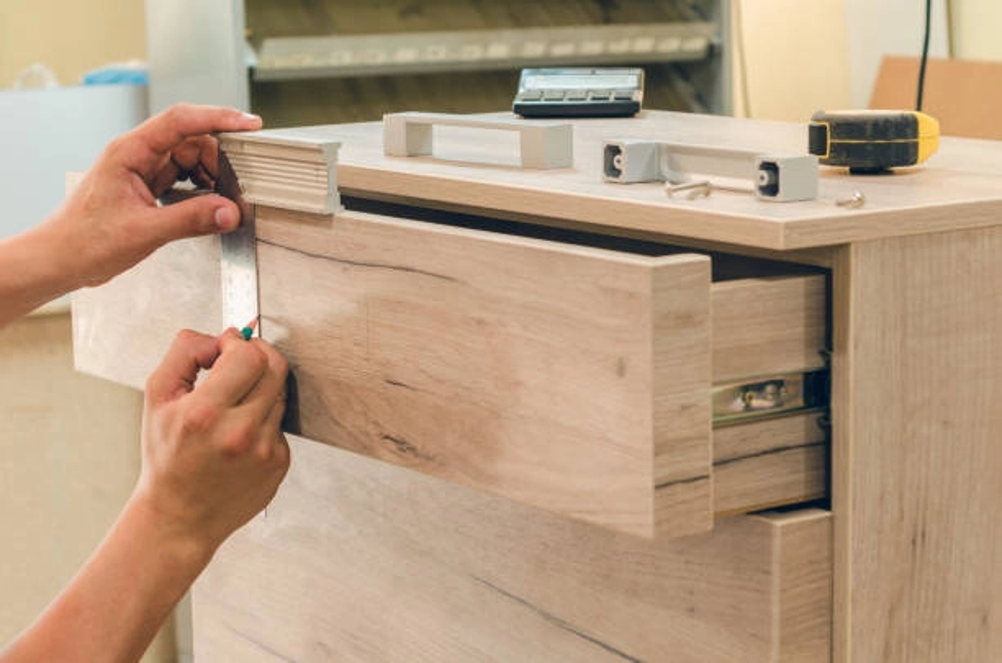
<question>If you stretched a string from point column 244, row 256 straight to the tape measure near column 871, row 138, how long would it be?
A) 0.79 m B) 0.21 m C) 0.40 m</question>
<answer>C</answer>
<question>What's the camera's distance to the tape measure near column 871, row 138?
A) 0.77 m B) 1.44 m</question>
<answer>B</answer>
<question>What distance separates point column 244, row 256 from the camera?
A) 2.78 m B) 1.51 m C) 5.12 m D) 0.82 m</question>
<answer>B</answer>
